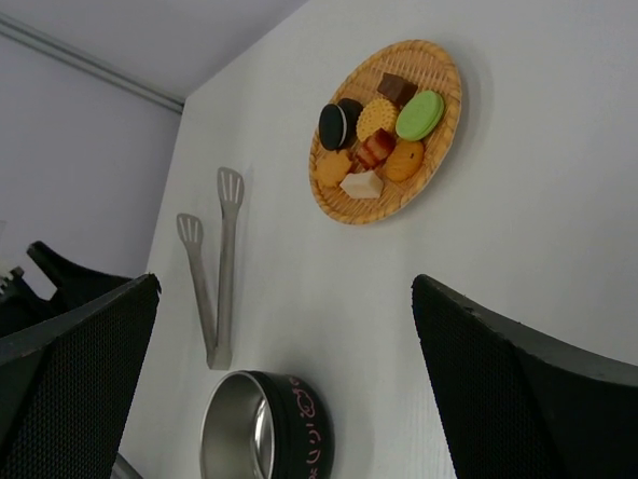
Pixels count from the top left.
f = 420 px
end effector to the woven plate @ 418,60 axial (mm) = 277
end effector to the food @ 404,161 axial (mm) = 189
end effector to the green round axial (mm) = 213
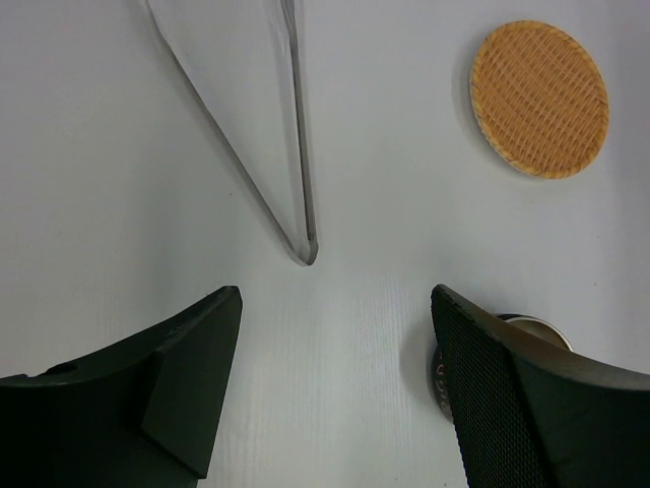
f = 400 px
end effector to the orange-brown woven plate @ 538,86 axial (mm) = 340
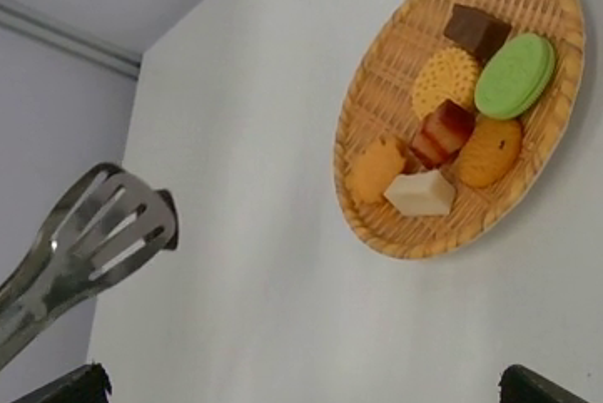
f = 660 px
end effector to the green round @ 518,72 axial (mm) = 207
